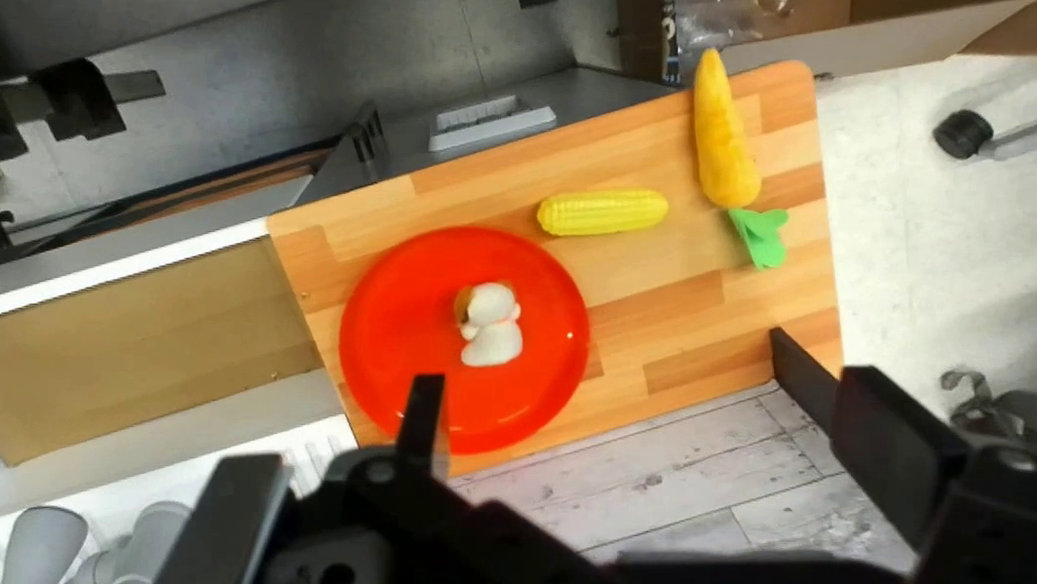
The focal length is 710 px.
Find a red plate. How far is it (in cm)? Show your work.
Location: (403, 342)
Edges: (347, 305), (583, 372)
Apparent size = √((583 − 347)² + (372 − 305)²) = 245 px
Real size ≈ 17.9 cm
Distance = focal length × real size ÷ apparent size = 710 × 17.9 ÷ 245 = 51.9 cm
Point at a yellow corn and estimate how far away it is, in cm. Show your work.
Location: (598, 211)
Edges: (537, 217), (667, 207)
Apparent size = √((667 − 537)² + (217 − 207)²) = 130 px
Real size ≈ 9.0 cm
Distance = focal length × real size ÷ apparent size = 710 × 9.0 ÷ 130 = 49.2 cm
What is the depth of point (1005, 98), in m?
1.07
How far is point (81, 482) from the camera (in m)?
0.61
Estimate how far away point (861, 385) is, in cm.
14.9
